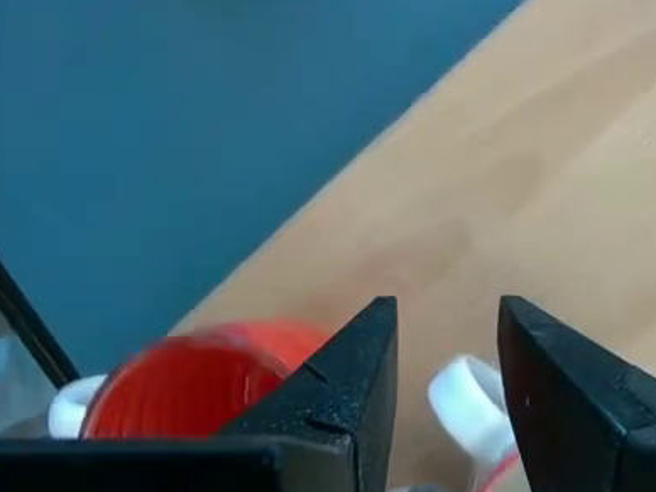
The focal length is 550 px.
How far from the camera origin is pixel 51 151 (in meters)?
0.379

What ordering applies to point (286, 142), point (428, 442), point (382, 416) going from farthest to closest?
point (286, 142), point (428, 442), point (382, 416)

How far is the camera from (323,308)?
28.2 cm

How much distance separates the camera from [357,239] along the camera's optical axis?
27.8cm

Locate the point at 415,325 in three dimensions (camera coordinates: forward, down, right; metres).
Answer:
(0.269, 0.039, 0.043)

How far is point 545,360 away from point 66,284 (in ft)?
1.182

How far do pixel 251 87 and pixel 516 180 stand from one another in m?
0.173

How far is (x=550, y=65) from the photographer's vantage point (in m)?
0.254

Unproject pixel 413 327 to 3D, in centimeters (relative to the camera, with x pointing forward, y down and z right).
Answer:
(26.9, 4.0, 4.2)

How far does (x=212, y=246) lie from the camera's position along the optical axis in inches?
13.80

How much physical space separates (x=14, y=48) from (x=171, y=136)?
0.409 ft

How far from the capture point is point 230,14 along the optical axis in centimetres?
34.4

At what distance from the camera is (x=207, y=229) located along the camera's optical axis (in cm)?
35.1

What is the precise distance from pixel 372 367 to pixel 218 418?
0.180 m

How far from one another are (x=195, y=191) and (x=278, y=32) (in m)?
0.109

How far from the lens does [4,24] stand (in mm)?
386

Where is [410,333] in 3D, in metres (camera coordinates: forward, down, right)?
(0.269, 0.043, 0.041)

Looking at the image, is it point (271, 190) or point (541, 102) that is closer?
point (541, 102)

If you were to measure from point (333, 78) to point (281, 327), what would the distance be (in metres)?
0.161

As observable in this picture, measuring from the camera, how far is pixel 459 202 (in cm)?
26.5

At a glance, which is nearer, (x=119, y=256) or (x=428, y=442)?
(x=428, y=442)

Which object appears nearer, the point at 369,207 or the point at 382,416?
the point at 382,416

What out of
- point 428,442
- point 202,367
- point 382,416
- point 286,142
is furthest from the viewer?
point 286,142
